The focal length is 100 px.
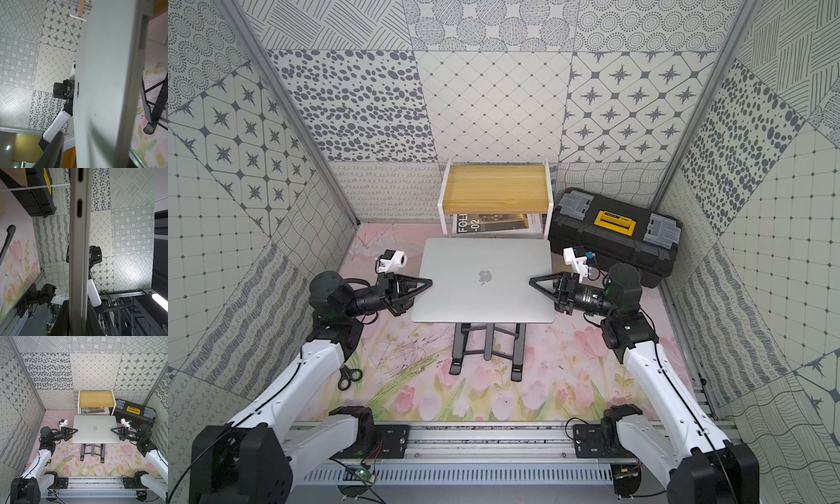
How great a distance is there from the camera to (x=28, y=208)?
578mm

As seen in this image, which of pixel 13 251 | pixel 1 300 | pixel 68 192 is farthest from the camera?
pixel 68 192

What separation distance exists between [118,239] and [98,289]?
43.8cm

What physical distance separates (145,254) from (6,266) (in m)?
0.952

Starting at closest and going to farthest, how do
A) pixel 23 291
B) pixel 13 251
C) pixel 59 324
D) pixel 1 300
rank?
pixel 59 324
pixel 1 300
pixel 13 251
pixel 23 291

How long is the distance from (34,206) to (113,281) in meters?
0.802

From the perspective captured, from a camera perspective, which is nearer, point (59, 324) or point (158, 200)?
point (59, 324)

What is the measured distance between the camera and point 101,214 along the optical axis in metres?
0.788

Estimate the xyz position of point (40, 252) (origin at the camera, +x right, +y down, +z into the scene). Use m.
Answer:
(-0.357, 0.005, 0.805)

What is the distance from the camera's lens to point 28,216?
63.3 cm

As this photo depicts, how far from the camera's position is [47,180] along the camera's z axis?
506 millimetres

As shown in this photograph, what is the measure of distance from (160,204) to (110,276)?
199.3cm

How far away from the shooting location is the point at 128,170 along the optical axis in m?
0.744

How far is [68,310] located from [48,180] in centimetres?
64.1

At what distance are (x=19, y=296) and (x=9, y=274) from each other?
0.124 meters

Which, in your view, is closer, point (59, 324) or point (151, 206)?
point (59, 324)

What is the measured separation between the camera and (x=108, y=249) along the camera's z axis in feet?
2.763

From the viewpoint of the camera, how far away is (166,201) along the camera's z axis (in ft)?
6.226

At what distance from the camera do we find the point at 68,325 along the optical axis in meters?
0.072

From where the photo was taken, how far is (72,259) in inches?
2.19

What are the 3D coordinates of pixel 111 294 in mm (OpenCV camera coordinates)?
(233, 341, 910)

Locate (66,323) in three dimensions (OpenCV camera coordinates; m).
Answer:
(-0.012, 0.045, 0.069)

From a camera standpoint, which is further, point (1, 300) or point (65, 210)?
point (65, 210)
